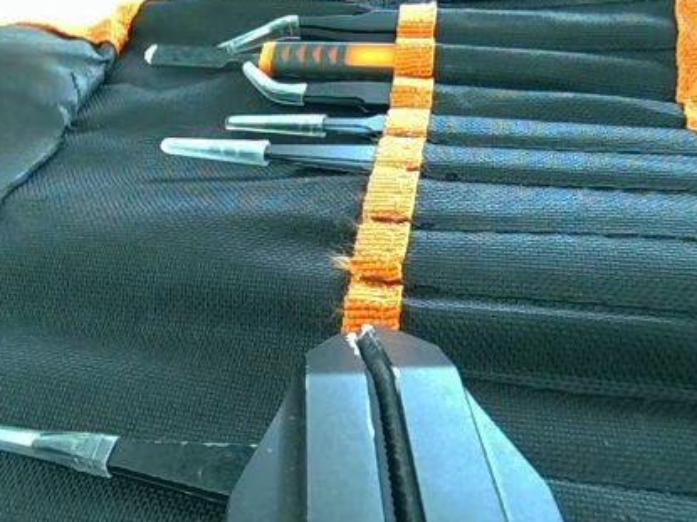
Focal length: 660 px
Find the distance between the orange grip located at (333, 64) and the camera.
About 7.1 in

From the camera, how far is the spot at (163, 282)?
About 5.0 in

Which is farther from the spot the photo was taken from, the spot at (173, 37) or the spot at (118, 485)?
The spot at (173, 37)

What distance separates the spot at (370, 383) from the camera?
About 3.1 in

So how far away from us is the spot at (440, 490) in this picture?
About 2.4 in

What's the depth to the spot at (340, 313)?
About 4.7 in

